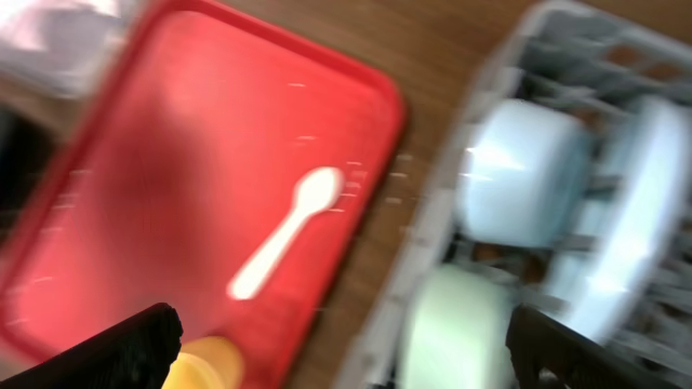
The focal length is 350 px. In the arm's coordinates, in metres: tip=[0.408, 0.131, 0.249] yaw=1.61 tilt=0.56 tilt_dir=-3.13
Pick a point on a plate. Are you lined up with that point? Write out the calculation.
Plate: at (638, 216)
Spot straight below the gripper: (338, 262)
Error right in the image ≈ 0.135 m
Error up in the image ≈ 0.034 m
Image right, in the arm's axes = (cos(yaw), sin(yaw)) = (cos(1.61), sin(1.61)) = (-0.039, 0.999)
Image up, in the arm's axes = (-sin(yaw), cos(yaw)) = (-0.999, -0.039)
Move = error right × image right + error up × image up = 0.135 × (-0.039, 0.999) + 0.034 × (-0.999, -0.039) = (-0.039, 0.134) m
Target = tip + move = (0.408, 0.131) + (-0.039, 0.134) = (0.369, 0.265) m
Distance to move = √((-0.039)² + 0.134²) = 0.140 m
Lined up (within 0.02 m)? 0.140 ≥ 0.02, so no
